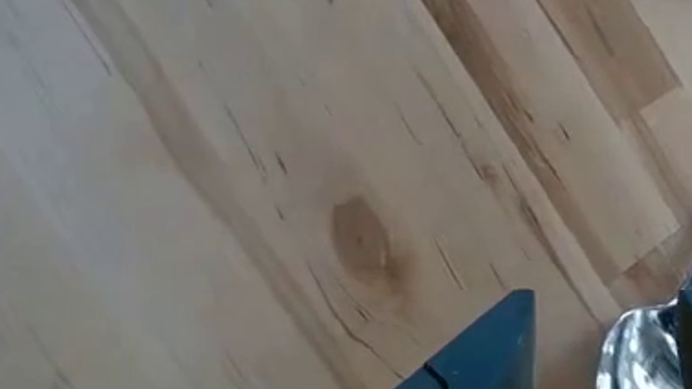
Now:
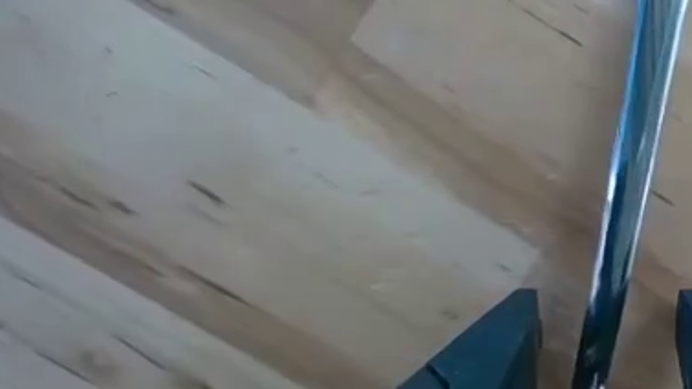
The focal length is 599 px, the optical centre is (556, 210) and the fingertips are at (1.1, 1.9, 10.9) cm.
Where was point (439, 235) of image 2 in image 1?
[646, 199]
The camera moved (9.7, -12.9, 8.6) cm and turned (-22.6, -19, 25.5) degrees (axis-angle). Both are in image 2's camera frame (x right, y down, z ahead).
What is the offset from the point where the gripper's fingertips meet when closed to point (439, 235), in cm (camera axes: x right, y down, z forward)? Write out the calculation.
In image 1: (646, 199)
Lens distortion: small
Corrected for the turn = (646, 199) rotated by (22.6, 19, -25.5) degrees = (809, -163)
Parallax in y = -163 - 235 = -398 px
Pixels from centre = -163 - 210 = -373 px
Depth = (focal length * move down - pixels from centre * move ahead) / parallax = (599 * (-12.9) - (-373) * 8.6) / (-398) = (-7727.1 - (-3207.8)) / (-398) = -4519.3 / (-398) = 11.4 cm
Right of the camera = (x - centre x) * depth / focal length = (439 - 556) * 11.4 / 599 = -2.2 cm
Down from the camera = (y - centre y) * depth / focal length = (235 - 210) * 11.4 / 599 = 0.5 cm
Offset = (right, down, depth) - fingertips = (-2.2, 0.5, 11.4) - (1.1, 1.9, 10.9) = (-3.3, -1.4, 0.5) cm
If I closed now, would that point be between the fingertips? maybe
